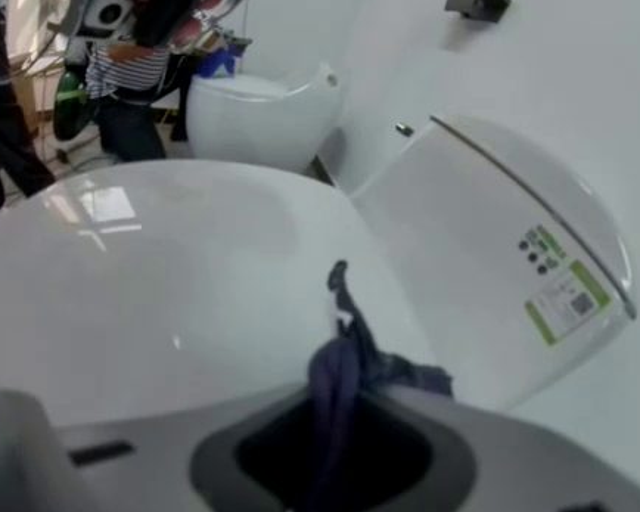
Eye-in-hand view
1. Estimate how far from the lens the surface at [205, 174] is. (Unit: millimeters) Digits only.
251
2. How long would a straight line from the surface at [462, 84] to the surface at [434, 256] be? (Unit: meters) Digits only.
0.665
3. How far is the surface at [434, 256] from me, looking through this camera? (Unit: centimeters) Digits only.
27.1
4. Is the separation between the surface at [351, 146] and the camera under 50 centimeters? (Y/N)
N.
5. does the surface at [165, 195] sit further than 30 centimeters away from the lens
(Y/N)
N.
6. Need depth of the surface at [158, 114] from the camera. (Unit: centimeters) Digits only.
120.8
